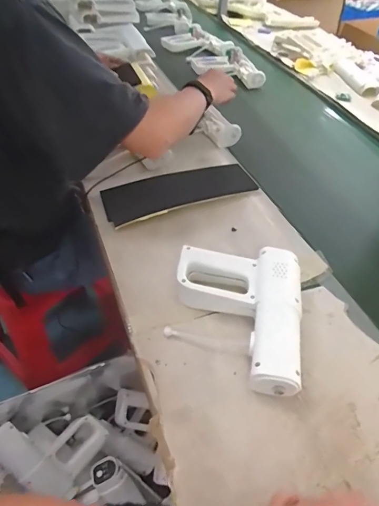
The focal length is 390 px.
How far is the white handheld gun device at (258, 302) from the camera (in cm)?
54.4
